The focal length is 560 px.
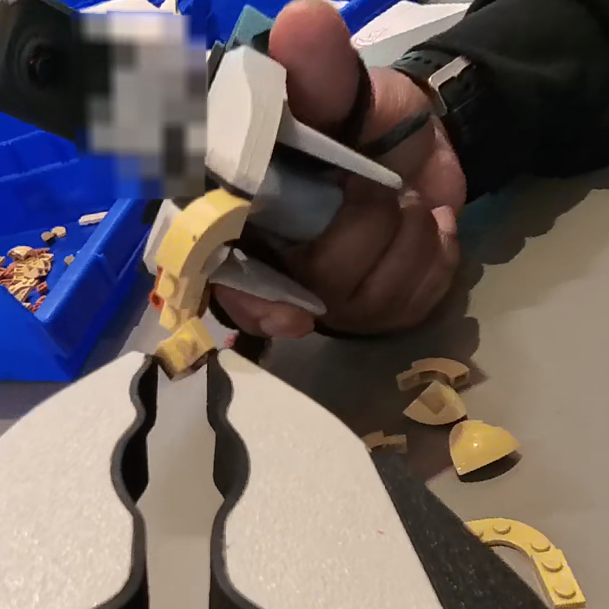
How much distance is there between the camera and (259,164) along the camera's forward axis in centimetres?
12.7

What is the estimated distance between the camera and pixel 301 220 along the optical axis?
0.689ft

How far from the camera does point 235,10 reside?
770 millimetres

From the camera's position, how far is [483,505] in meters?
0.20

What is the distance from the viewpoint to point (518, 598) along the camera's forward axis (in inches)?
2.86

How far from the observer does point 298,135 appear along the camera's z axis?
15.3 centimetres

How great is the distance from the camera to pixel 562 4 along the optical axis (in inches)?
11.92

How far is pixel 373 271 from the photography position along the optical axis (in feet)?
0.74

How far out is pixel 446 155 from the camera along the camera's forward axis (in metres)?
0.26
